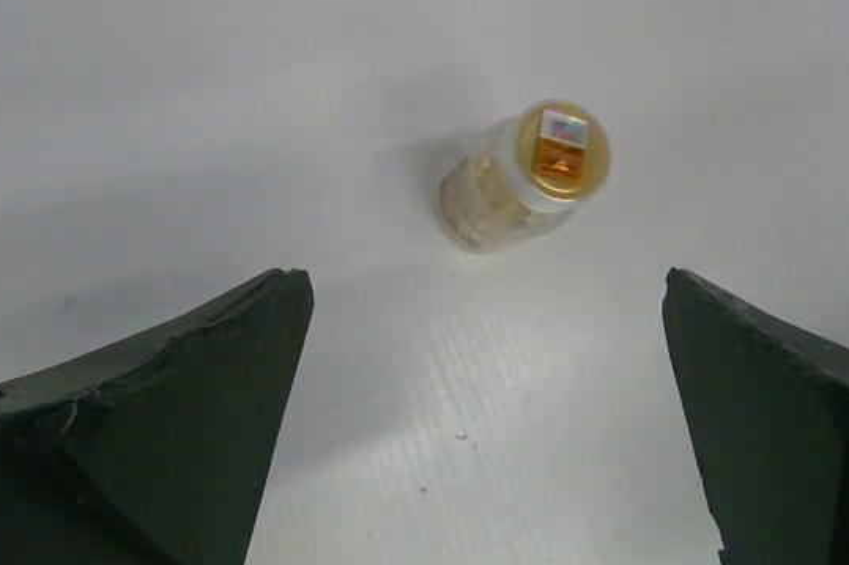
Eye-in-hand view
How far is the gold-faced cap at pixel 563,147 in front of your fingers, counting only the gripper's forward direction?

About 7.7 cm.

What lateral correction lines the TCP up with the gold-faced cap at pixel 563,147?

Right by 2.8 cm.

